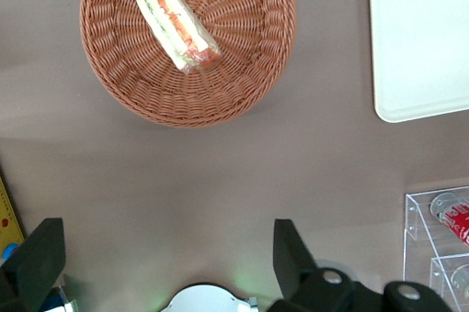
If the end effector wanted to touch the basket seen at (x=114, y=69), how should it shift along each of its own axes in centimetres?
left by 10.9; up by 5.2; forward by 37.7
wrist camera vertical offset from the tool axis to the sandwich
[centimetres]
up by 11.1
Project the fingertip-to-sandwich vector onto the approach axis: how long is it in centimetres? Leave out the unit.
30.2
